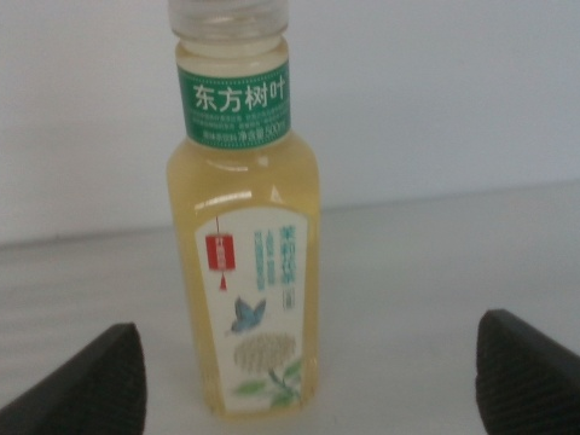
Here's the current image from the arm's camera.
Which would the camera see as farther away: the spot at (498, 242) or the spot at (409, 367)?
Answer: the spot at (498, 242)
I want to know how far the spot at (544, 81) is from the camera. In inches, please.
Answer: approximately 15.2 in
What is the true 3D distance from the spot at (544, 81) to the spot at (94, 174) (inches)?
Answer: approximately 12.6 in
